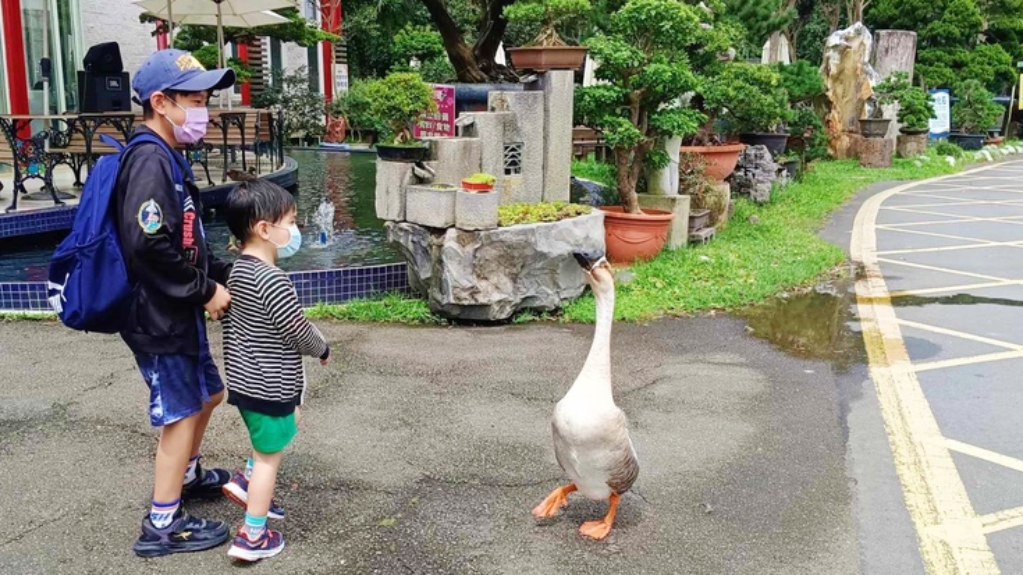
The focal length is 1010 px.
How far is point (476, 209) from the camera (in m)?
6.453
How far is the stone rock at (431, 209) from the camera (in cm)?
659.8
